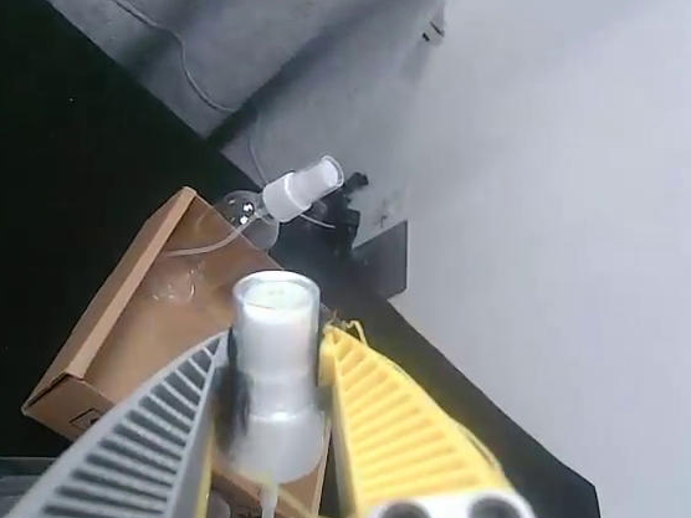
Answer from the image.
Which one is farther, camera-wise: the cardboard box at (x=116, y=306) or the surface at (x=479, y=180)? The surface at (x=479, y=180).
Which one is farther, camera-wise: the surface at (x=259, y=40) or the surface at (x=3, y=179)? The surface at (x=259, y=40).
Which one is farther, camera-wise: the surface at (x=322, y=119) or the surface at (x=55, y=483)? The surface at (x=322, y=119).
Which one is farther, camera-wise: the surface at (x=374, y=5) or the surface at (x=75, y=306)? The surface at (x=374, y=5).
